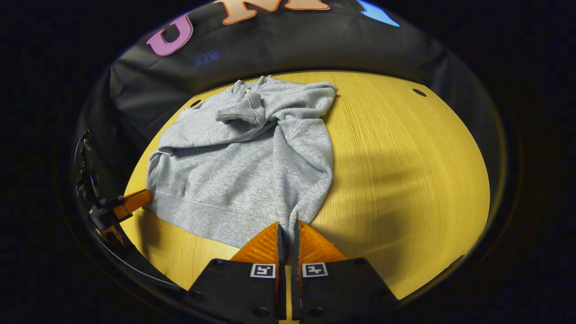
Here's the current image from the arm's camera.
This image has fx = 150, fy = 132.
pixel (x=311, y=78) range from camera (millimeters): 379
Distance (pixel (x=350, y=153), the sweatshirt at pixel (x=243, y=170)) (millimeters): 153
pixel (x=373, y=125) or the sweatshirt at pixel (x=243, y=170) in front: sweatshirt at pixel (x=243, y=170)
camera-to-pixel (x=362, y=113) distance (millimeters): 242
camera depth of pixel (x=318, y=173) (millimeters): 178
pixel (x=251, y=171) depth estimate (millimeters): 191
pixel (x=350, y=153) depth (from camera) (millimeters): 195
